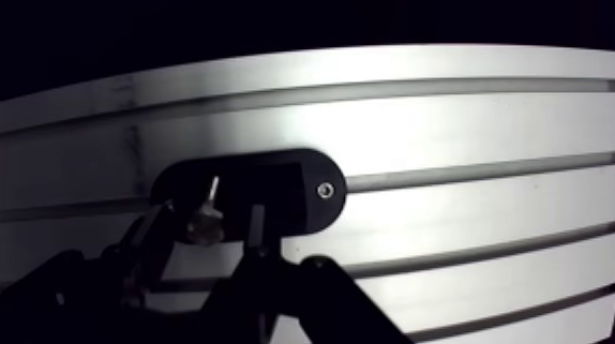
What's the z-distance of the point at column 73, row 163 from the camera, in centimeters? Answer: 21.2 centimeters
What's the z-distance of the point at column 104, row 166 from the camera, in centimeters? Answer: 21.3 centimeters
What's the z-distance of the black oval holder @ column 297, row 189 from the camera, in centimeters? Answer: 20.7 centimeters
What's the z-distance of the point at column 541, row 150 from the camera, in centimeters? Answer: 22.4 centimeters
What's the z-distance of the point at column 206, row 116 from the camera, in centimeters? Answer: 21.3 centimeters
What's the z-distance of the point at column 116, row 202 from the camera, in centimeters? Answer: 22.2 centimeters
